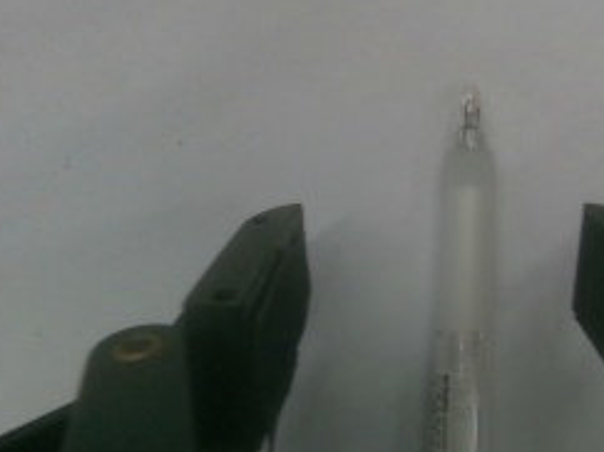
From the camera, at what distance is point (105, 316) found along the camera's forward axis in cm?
12.3

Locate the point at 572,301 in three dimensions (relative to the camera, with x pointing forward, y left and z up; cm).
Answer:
(11.1, -5.9, -1.7)

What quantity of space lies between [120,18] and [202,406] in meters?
0.10

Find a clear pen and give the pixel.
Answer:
[466, 286]

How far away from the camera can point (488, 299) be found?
0.374 feet

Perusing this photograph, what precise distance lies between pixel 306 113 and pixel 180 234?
0.130ft

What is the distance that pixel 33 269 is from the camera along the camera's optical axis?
5.01 inches

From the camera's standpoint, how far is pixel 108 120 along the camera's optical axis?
0.13 metres

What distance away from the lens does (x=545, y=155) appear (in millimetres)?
118

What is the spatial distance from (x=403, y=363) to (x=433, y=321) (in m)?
0.01

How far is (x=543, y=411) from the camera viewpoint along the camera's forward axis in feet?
0.35

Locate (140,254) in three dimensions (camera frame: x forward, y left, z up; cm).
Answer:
(12.5, 3.4, -0.6)

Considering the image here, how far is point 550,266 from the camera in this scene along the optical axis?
114 mm

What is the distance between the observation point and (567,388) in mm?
108

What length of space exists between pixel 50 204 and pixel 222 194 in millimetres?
38
